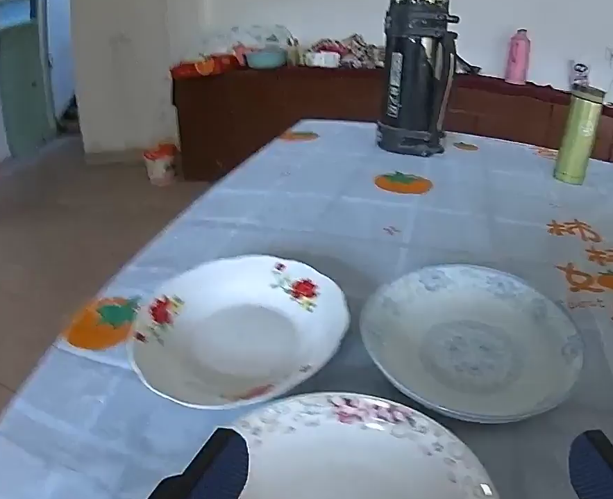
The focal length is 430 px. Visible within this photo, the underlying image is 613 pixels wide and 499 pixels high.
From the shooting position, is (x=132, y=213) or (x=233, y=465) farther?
(x=132, y=213)

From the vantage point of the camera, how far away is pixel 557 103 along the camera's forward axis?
1.998 meters

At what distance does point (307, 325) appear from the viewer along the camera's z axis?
0.345 meters

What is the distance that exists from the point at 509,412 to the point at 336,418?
0.116 meters

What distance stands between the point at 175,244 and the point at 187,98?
2.515 m

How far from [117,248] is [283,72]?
1.380m

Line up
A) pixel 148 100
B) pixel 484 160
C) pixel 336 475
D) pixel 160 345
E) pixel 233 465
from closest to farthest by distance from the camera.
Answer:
pixel 233 465
pixel 336 475
pixel 160 345
pixel 484 160
pixel 148 100

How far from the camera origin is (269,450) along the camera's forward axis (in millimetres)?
240

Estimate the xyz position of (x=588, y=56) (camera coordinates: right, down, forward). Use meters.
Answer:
(1.646, -1.305, 2.061)

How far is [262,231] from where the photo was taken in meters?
0.515

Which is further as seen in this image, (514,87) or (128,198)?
(128,198)

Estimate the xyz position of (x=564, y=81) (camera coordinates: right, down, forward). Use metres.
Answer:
(1.535, -1.136, 2.198)

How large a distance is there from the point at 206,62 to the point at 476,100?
5.510 ft

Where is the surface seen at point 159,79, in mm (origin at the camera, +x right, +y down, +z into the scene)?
(-1244, -1381, 3144)

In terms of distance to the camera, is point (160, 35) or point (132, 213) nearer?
point (132, 213)

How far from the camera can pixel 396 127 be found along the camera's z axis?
2.435 ft

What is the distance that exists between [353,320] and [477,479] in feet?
0.605

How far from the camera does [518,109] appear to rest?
6.879 ft

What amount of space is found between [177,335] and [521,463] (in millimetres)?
280

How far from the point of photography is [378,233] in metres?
0.491

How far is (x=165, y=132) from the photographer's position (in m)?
3.357

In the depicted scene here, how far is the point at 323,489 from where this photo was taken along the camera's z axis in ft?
0.723

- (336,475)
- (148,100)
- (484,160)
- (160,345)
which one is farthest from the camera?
(148,100)
